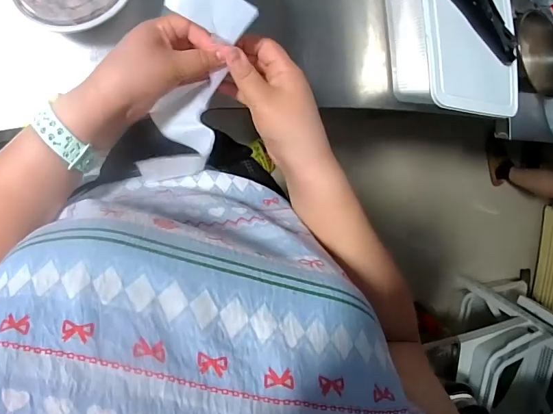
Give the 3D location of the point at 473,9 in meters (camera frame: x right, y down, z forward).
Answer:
(0.309, -0.288, 0.527)

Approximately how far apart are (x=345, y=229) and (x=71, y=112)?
9.76 inches

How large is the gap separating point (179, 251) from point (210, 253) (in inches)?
0.81

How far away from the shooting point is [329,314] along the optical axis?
261mm

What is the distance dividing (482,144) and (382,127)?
2.025 ft

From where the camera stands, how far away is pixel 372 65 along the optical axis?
2.116 feet

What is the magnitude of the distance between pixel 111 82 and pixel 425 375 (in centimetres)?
36.4

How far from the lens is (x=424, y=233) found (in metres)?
1.77

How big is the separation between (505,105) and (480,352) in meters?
0.97

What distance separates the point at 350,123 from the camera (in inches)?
57.15

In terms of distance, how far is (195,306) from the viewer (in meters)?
0.23

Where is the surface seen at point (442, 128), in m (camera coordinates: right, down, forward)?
(0.707, -0.328, 1.651)

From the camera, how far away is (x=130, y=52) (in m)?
0.32

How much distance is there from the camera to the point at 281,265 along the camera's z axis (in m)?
0.28

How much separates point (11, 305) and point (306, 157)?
10.13 inches

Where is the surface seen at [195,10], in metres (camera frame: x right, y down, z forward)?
(-0.057, -0.161, 0.313)

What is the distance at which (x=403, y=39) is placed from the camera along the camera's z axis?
631 millimetres

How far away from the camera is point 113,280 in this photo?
0.711 ft
